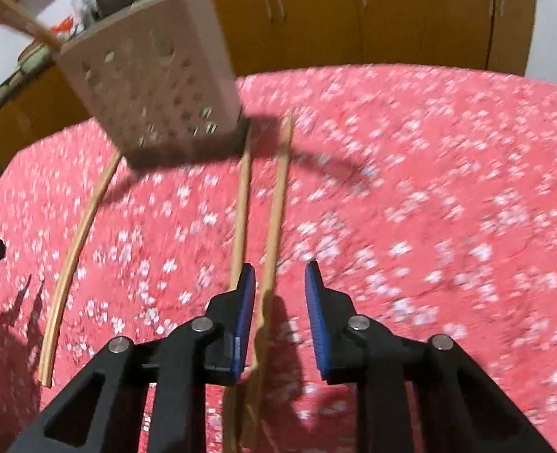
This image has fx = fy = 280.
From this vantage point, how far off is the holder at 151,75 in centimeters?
16.4 cm
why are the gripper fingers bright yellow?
They're not yellow, they're black.
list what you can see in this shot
Wooden sticks that look like chopsticks, a grey-brown container with holes, a red floral cloth, a black gripper and brown cabinet-like panels at the back.
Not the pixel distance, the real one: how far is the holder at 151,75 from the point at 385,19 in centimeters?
132.1 cm
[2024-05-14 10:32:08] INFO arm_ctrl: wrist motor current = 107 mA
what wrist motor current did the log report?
The log reported a wrist motor current of 107 mA.
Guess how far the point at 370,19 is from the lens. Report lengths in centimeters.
97.8 cm
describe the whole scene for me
A black two-jaw gripper is reaching in over a surface covered with a red and white floral cloth. Several thin wooden sticks lie on the cloth near a grey-brown container with holes in it. Brown panels that look like cabinet doors are in the background.
